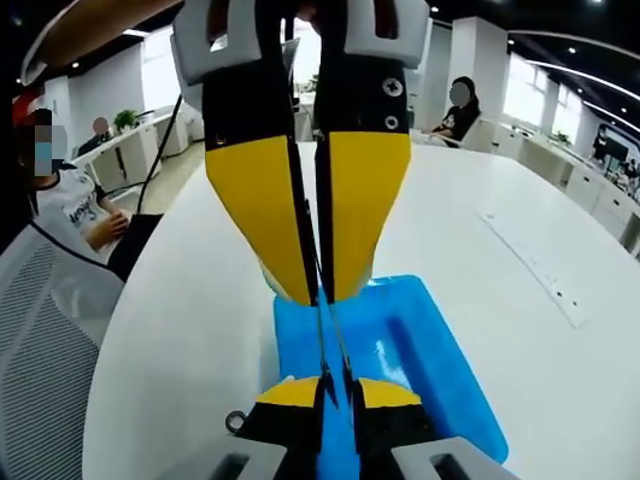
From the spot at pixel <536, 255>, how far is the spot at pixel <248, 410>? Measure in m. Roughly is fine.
0.46 m
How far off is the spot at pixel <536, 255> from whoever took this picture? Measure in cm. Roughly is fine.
31 cm
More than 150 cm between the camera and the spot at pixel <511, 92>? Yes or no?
Yes
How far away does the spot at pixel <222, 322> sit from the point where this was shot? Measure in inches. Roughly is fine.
9 in
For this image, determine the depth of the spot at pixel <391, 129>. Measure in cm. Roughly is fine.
6 cm
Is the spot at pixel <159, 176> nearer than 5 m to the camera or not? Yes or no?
Yes
